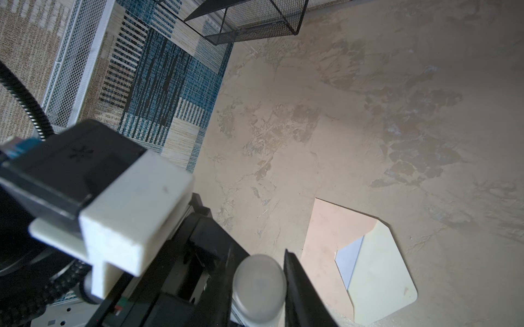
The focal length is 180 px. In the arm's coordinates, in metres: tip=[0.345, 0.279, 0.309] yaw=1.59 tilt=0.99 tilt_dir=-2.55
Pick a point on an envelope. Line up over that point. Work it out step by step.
Envelope: at (352, 261)
Going straight down, the gripper lands at: (257, 266)
Error right in the picture ~ -0.033 m (measured parallel to the ground, though from here the point appears right of the landing spot)
Error up in the picture ~ -0.038 m (measured parallel to the ground, though from here the point appears above the landing spot)
Picture right, in the arm's axes = (cos(yaw), sin(yaw)) = (cos(1.59), sin(1.59)) = (-0.019, 1.000)
Picture up, in the arm's axes = (-sin(yaw), cos(yaw)) = (-1.000, -0.019)
Move = error right * picture right + error up * picture up = -0.033 * (-0.019, 1.000) + (-0.038) * (-1.000, -0.019) = (0.039, -0.032) m
Goal = tip + move = (0.345, 0.279) + (0.039, -0.032) = (0.384, 0.247) m
Length of the move = sqrt(0.039**2 + (-0.032)**2) = 0.050 m
Lined up to begin with (within 0.02 m)? 0.050 >= 0.02, so no
